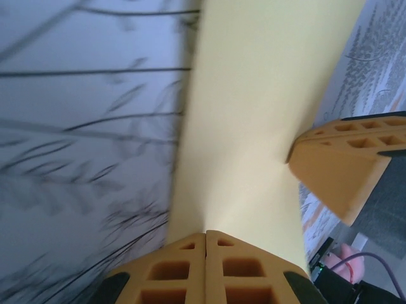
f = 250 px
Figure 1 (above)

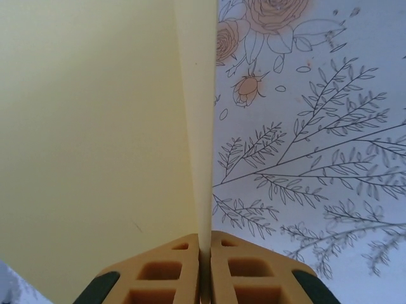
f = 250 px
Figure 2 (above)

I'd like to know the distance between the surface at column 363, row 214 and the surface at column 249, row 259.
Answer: roughly 3.4 in
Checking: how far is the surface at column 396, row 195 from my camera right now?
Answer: roughly 4.6 in
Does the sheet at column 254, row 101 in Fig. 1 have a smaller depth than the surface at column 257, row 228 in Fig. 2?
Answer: yes
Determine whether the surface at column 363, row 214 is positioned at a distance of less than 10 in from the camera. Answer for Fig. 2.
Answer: yes
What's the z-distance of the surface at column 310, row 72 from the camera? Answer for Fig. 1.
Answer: roughly 4.2 in
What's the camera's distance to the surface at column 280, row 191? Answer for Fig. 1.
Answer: roughly 5.5 in
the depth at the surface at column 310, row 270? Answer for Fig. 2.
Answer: roughly 2.5 in
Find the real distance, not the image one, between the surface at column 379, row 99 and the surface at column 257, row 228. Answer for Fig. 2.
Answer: roughly 3.8 in
